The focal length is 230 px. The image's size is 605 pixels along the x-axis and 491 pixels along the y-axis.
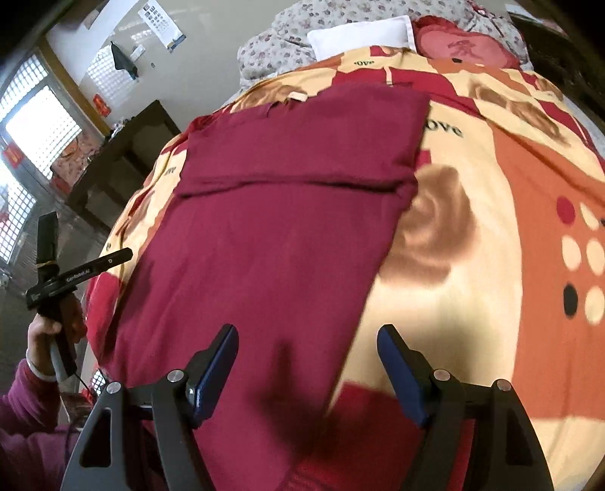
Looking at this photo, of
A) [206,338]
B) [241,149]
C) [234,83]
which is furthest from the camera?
[234,83]

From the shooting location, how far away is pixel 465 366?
0.367 ft

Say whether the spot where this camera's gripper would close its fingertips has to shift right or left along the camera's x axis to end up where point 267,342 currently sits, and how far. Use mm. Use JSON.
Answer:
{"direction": "left", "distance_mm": 28}

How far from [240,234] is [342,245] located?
0.375 feet

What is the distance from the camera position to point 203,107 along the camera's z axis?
4.259 feet

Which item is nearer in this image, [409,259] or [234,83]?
[409,259]

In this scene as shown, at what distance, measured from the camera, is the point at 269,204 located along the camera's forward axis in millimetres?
247

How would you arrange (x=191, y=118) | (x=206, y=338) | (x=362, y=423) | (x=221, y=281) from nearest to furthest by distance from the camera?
(x=362, y=423), (x=206, y=338), (x=221, y=281), (x=191, y=118)

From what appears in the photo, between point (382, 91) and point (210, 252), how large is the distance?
11.14 inches

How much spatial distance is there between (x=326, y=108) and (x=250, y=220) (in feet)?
0.56

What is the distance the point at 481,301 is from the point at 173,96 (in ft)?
6.66

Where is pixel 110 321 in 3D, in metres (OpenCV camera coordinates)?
(-0.321, 0.088, 0.282)

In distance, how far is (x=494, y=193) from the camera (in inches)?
6.32

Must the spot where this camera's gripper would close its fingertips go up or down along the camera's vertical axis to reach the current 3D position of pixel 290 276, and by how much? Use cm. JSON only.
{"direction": "up", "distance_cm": 3.0}

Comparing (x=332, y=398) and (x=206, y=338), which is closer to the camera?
(x=332, y=398)

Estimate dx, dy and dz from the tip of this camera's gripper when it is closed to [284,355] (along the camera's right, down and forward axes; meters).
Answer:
(-0.014, 0.025, 0.026)

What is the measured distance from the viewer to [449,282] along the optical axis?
14.3cm

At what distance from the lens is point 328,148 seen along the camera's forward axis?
22.4 cm

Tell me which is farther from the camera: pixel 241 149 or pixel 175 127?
pixel 175 127

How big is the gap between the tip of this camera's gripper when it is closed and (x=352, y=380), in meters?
0.04

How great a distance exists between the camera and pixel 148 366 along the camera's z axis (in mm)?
204

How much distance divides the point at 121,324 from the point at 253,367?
0.863ft

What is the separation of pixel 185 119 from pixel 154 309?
6.110ft

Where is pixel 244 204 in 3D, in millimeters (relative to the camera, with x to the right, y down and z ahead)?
(-71, -77, 267)

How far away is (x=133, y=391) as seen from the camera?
6.1cm

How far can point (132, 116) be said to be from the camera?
1.31m

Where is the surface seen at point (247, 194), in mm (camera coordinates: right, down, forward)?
(-70, -92, 275)
